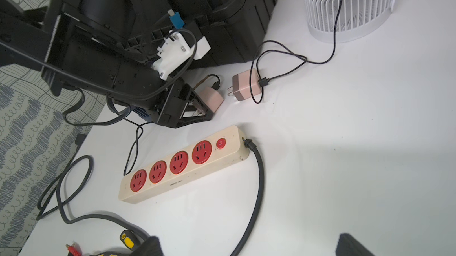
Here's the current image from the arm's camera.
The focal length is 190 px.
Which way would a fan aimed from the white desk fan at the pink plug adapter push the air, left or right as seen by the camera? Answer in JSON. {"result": "left"}
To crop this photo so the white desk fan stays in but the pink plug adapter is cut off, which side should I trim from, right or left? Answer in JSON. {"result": "left"}
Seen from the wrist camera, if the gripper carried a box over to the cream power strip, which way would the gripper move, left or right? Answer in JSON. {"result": "left"}
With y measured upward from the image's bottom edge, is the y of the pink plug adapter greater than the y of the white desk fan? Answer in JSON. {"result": "no"}
